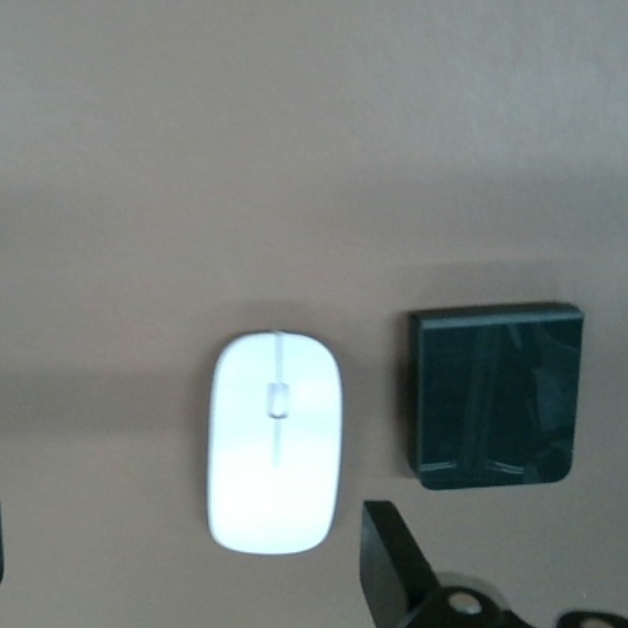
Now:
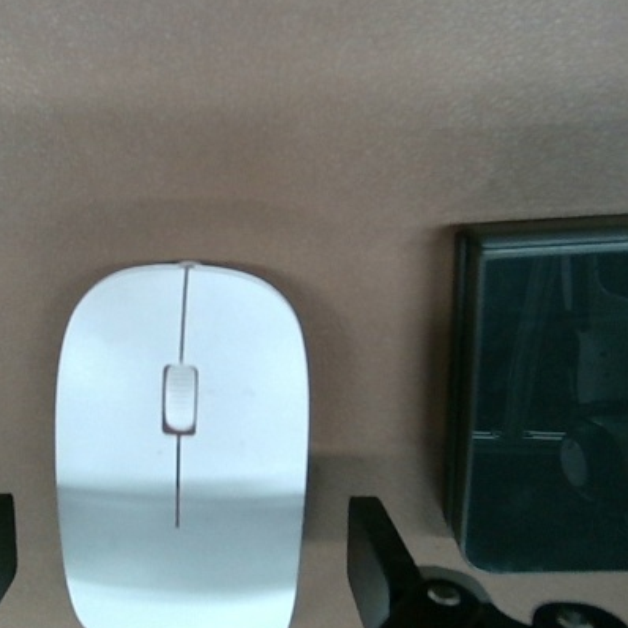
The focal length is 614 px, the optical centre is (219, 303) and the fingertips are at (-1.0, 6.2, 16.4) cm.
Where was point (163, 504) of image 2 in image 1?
[266, 456]
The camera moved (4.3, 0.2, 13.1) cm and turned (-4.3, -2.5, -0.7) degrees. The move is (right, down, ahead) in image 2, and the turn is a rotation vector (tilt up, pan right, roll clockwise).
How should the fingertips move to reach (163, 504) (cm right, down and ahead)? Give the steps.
Same point in image 1: (266, 456)
Lens distortion: small
Corrected for the turn = (266, 456) rotated by (4.3, 2.5, 0.7) degrees = (291, 409)
Disparity in x = 291 - 163 = 128 px
Pixels from centre = 291 - 219 = 72 px
Depth = (focal length × move right - pixels from centre × move ahead) / disparity = (614 × 4.3 - 72 × 13.1) / 128 = (2640.2 - 943.2) / 128 = 1697 / 128 = 13.3 cm
Right of the camera = (x - centre x) × depth / focal length = (163 - 219) × 13.3 / 614 = -1.2 cm
Down from the camera = (y - centre y) × depth / focal length = (504 - 303) × 13.3 / 614 = 4.4 cm
From the fingertips = (right, down, depth) - fingertips = (-1.2, 4.4, 13.3) - (-1.0, 6.2, 16.4) = (-0.2, -1.8, -3.1) cm
Between the fingers? no
